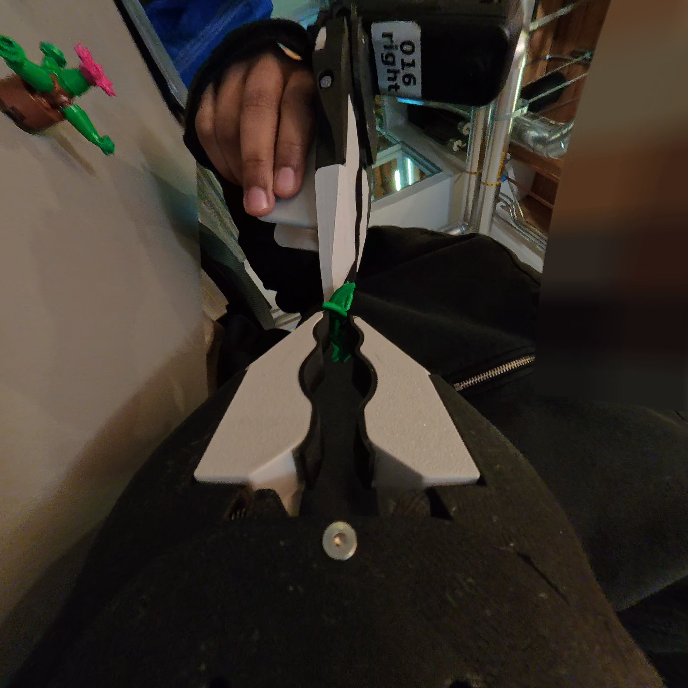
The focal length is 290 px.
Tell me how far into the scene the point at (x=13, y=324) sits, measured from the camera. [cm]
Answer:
around 8.0cm
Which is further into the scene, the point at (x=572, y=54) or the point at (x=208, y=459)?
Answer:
the point at (x=572, y=54)
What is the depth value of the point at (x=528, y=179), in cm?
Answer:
around 311.2cm
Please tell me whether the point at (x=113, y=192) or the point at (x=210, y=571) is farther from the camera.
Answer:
the point at (x=113, y=192)
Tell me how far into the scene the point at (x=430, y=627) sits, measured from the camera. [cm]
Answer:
around 4.1cm
